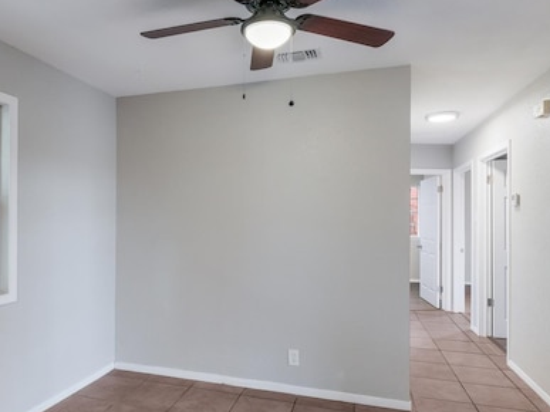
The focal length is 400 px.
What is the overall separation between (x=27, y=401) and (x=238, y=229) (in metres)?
1.97

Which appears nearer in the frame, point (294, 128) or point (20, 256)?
point (20, 256)

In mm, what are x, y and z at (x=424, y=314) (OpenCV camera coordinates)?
(2022, 1518, 5719)

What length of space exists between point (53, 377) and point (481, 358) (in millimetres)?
3870

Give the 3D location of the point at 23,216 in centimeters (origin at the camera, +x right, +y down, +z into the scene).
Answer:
(-172, 7, 253)

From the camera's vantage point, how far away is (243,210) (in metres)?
3.27

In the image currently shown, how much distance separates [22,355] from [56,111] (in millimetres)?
1771

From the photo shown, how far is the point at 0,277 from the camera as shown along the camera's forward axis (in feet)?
7.88

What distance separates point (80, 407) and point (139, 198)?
1.74 m

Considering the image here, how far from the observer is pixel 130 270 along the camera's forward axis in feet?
11.4

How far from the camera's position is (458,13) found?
7.73 feet

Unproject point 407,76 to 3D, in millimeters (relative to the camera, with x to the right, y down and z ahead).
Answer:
(929, -930, 3064)

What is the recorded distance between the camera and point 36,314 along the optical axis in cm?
260

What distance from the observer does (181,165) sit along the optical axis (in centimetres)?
340

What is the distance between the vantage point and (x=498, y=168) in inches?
186

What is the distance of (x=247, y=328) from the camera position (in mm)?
3220

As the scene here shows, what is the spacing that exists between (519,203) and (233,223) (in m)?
2.48

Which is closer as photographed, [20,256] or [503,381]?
[20,256]

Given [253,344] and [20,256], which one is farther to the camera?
[253,344]

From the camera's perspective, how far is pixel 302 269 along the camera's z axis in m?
3.15

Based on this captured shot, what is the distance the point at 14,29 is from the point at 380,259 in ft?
9.33
